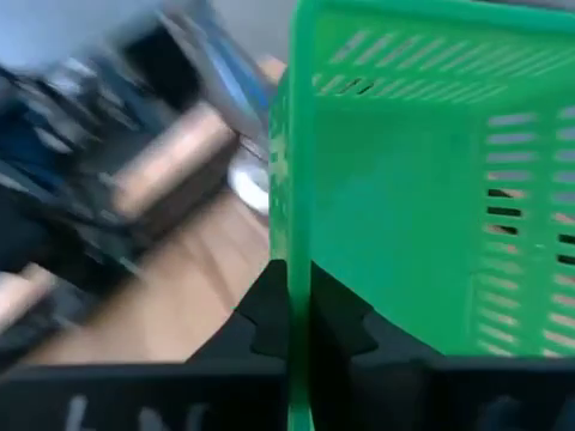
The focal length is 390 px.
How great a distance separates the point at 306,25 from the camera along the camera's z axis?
8.2 cm

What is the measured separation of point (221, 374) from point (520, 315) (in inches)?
7.53

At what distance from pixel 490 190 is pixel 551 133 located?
3.6 centimetres

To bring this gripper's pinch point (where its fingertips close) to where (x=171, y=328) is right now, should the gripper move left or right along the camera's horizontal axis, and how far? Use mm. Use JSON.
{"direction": "left", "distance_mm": 131}

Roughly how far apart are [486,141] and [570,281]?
0.233 feet

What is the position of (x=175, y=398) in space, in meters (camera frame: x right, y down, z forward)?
(-0.010, 0.016, 0.034)

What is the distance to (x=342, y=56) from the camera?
130mm

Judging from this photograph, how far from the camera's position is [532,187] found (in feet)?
0.578

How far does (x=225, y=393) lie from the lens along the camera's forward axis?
0.111ft

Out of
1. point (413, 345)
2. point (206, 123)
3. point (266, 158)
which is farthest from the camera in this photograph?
point (206, 123)

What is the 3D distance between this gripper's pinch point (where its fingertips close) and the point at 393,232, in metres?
0.090

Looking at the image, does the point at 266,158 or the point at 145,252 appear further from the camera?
the point at 145,252

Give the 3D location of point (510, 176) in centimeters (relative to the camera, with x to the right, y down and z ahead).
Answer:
(10.2, -1.8, 18.4)

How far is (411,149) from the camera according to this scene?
185mm

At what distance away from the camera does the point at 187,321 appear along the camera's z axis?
0.420m

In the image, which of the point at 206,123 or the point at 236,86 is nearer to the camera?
the point at 236,86

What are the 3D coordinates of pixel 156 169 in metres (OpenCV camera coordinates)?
(-0.204, -0.071, 0.588)

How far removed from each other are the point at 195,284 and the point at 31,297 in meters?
0.267

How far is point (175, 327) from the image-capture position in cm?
42.0

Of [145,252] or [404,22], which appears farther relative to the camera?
[145,252]

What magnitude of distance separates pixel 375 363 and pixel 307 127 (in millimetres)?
48

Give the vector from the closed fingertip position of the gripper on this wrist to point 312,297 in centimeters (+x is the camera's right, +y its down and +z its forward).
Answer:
(0.3, -0.2, -2.7)

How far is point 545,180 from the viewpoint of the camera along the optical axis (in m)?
0.171

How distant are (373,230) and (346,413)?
0.124 metres

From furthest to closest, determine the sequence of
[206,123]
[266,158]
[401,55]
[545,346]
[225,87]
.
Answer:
1. [206,123]
2. [266,158]
3. [225,87]
4. [545,346]
5. [401,55]

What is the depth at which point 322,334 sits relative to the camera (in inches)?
2.97

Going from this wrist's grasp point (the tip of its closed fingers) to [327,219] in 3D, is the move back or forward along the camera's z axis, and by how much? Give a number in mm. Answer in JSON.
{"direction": "forward", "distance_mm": 68}
